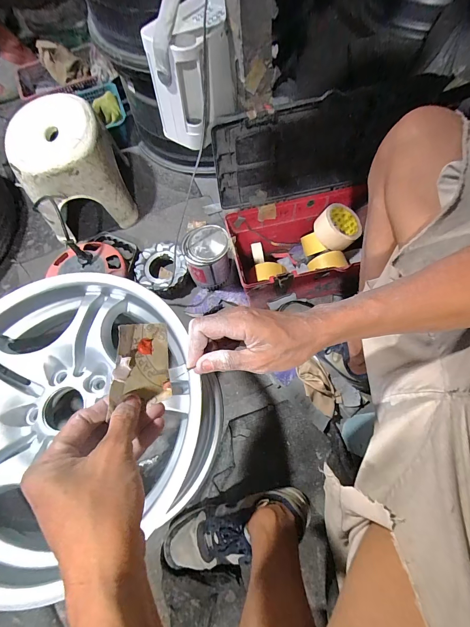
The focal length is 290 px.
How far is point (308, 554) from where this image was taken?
1.779 ft

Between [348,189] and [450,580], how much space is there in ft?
2.141

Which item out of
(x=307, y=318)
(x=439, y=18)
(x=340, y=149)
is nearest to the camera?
(x=307, y=318)

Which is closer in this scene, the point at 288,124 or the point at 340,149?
the point at 288,124

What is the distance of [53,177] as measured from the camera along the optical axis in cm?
66.1

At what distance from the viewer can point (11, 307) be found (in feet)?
1.727

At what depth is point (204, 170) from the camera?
88.8 centimetres

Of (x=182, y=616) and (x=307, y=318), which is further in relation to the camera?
(x=182, y=616)

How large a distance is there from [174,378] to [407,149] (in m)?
0.451

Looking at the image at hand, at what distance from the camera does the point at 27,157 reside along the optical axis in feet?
2.186

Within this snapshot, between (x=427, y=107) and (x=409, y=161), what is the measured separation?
0.068 metres

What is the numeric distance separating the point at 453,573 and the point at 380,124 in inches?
26.07

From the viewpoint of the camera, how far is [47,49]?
0.968 m

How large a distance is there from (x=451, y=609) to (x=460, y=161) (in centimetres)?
42.9

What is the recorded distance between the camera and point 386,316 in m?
0.298

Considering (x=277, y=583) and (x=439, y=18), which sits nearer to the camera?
(x=277, y=583)

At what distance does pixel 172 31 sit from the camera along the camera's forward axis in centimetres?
42.4

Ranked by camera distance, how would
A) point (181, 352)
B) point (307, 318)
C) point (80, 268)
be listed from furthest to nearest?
point (80, 268) → point (181, 352) → point (307, 318)

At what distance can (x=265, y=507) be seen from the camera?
0.495 m

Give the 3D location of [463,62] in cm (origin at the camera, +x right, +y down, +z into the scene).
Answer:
(58.0, -63.8, 74.6)

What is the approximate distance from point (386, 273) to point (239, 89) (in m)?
0.386

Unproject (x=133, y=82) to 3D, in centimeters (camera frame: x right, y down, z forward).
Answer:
(-25.1, -57.2, 72.8)

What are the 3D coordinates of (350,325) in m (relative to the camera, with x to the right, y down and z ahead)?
(0.117, 0.012, 0.299)
